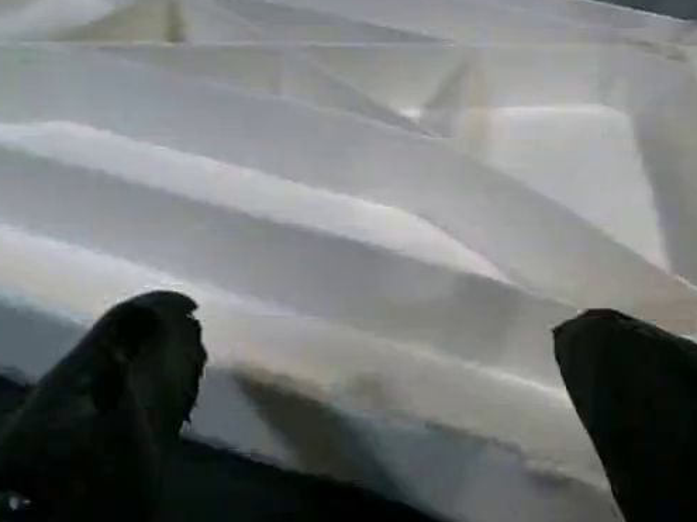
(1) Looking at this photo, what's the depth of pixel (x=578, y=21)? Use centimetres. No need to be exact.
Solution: Pixel (x=578, y=21) sits about 33 cm away.
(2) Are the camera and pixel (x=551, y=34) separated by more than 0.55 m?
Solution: No.
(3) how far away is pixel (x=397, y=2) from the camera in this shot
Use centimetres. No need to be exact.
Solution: It's 33 cm away.
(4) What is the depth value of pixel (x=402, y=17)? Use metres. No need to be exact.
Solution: Pixel (x=402, y=17) sits about 0.33 m away.
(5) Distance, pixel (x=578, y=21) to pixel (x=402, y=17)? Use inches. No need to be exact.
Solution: The distance is about 4 in.
